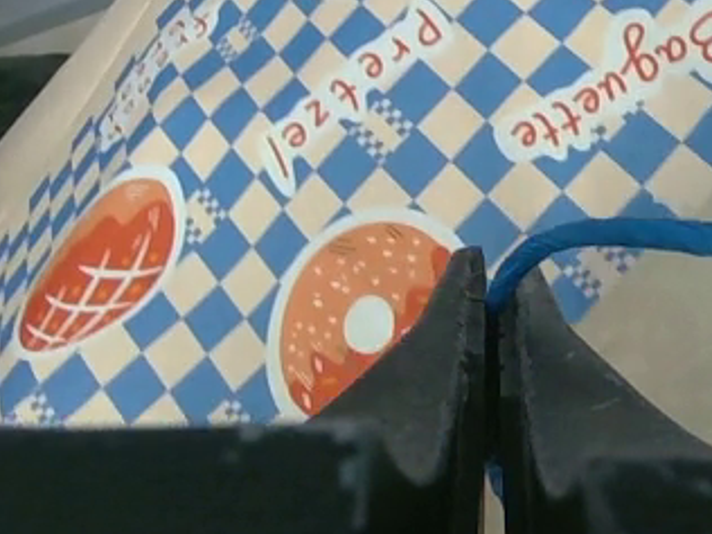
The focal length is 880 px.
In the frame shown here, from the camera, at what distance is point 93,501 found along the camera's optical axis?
0.036 meters

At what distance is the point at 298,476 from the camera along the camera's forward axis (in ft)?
0.115

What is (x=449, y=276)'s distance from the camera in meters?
0.134

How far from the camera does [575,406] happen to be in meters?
0.084

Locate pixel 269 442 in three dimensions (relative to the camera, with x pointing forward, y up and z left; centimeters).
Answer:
(3.6, -0.7, 0.3)

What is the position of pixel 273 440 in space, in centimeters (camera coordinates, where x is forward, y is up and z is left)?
(3.6, -0.7, 0.3)

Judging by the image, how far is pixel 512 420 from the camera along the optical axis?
0.279 ft

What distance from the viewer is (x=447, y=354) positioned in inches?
3.94

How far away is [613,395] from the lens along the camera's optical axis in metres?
0.088

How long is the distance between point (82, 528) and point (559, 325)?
0.267ft

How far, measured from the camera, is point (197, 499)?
1.38 inches
